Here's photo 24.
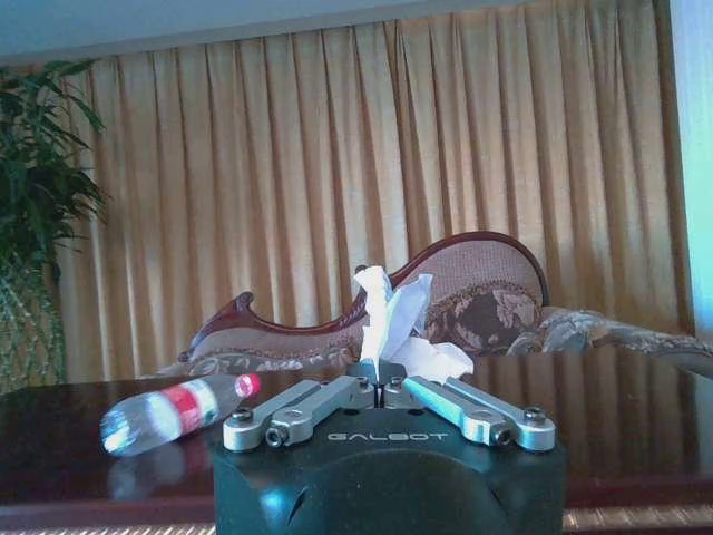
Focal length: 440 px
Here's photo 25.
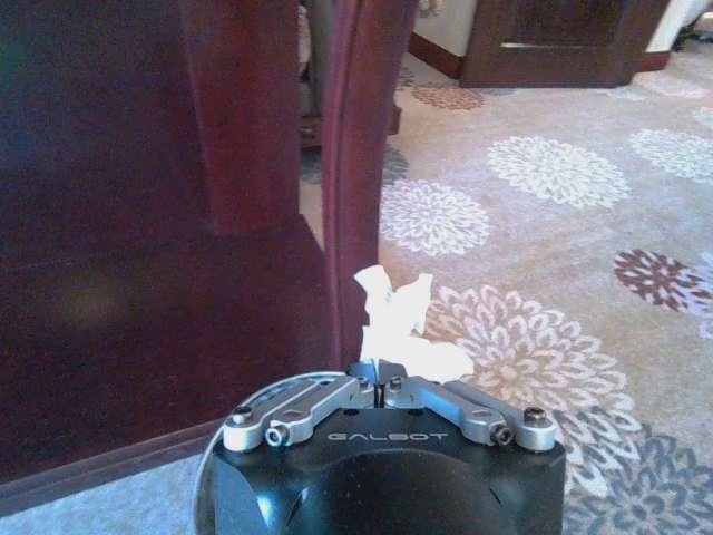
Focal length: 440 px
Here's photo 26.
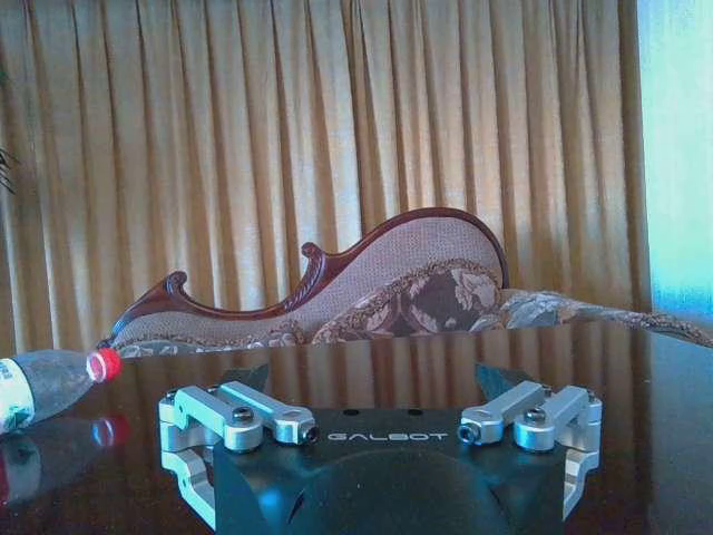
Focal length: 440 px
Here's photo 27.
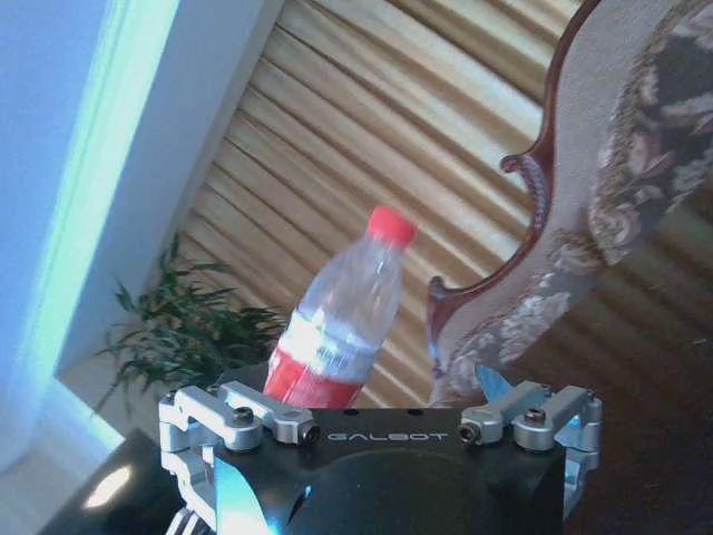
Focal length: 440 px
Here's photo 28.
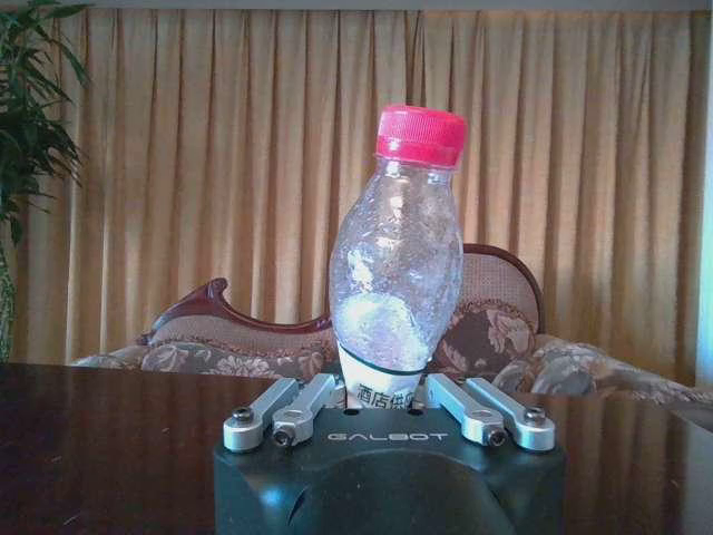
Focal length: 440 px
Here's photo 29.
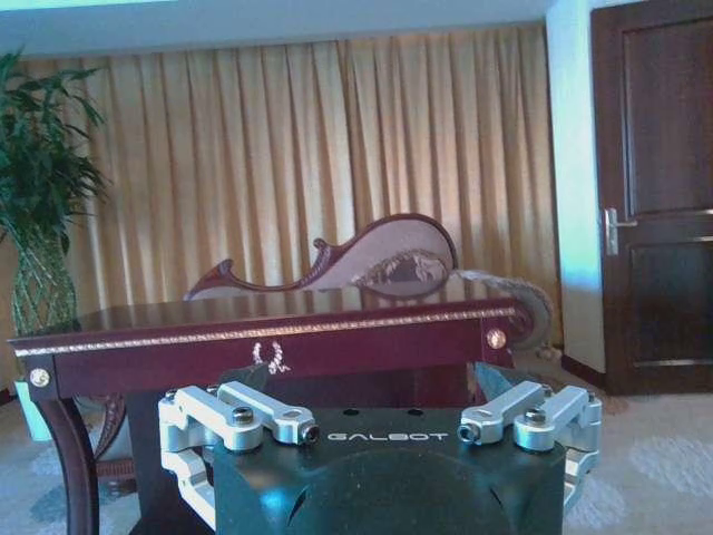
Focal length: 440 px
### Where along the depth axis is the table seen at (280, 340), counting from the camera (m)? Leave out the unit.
1.02

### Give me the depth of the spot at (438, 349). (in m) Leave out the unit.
1.03

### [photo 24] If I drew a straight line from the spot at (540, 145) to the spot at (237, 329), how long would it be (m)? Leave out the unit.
1.94

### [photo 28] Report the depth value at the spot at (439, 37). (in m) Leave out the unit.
2.36

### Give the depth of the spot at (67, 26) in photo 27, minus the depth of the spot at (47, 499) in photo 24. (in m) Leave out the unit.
1.15

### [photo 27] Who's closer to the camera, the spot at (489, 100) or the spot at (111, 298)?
spot at (489, 100)

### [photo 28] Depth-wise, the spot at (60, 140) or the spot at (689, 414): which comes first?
spot at (689, 414)

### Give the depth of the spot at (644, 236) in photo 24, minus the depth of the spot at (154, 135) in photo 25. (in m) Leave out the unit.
1.72

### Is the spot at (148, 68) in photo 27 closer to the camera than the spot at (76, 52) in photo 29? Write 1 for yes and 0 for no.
1

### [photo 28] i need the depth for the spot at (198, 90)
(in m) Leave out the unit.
2.41

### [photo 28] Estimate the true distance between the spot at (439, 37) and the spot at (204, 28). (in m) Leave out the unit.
1.30

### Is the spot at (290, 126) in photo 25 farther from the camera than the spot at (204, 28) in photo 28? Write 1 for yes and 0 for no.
0

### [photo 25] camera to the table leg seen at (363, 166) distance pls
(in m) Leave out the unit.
0.50

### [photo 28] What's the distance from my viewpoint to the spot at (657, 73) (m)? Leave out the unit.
2.31

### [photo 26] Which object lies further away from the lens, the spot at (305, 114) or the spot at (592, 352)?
spot at (305, 114)

